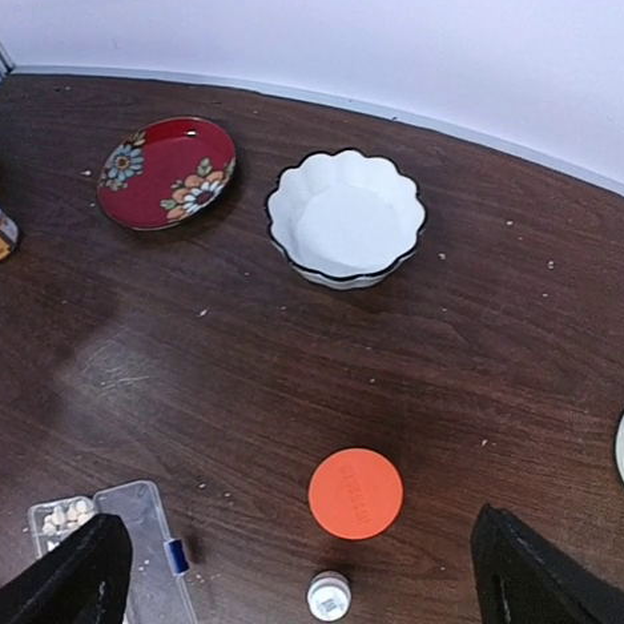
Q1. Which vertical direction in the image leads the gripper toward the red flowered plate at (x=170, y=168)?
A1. up

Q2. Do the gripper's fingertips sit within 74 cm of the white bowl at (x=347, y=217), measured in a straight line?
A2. yes

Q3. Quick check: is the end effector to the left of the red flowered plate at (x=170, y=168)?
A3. no

